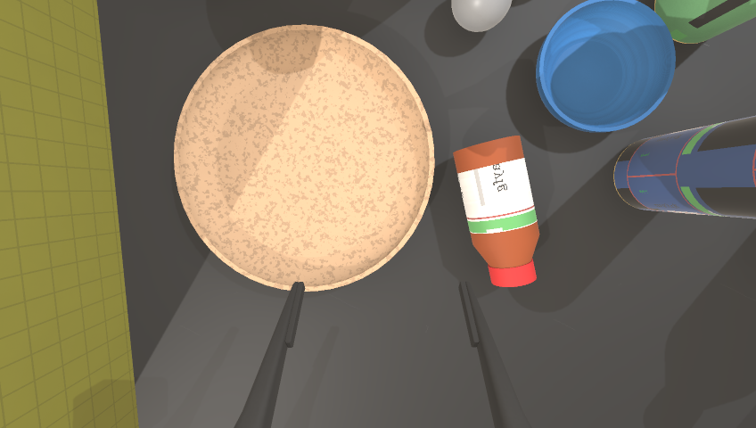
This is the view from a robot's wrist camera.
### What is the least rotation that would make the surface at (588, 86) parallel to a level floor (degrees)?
Approx. 0 deg.

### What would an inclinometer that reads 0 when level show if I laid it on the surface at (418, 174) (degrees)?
Approx. 40 deg.

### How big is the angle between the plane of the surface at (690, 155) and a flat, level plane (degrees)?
Approx. 90 deg.

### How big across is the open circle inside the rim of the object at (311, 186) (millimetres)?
Approx. 183 mm.

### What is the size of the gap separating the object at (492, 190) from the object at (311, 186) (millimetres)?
Approx. 13 mm.

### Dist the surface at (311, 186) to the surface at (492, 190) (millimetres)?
Approx. 132 mm.

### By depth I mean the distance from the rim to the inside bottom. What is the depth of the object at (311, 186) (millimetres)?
Approx. 18 mm.

